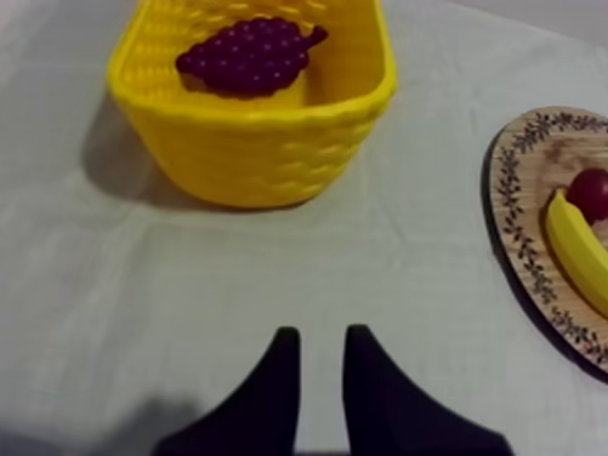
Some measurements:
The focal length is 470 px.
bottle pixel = Not in frame
basket pixel = <255, 152>
grapes visible = 1
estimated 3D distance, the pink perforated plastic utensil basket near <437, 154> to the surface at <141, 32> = Not in view
